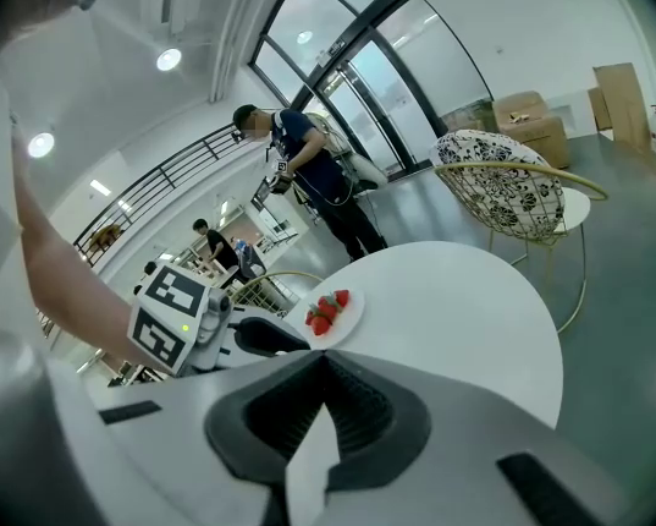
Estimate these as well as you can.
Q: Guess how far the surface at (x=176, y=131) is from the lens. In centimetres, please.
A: 323.3 cm
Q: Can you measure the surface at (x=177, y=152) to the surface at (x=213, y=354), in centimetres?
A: 543.1 cm
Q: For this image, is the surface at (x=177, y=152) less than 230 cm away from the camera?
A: no
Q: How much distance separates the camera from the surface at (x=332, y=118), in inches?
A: 125.9 in
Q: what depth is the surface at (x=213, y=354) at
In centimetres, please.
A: 15.8 cm
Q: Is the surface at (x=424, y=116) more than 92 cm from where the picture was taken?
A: yes
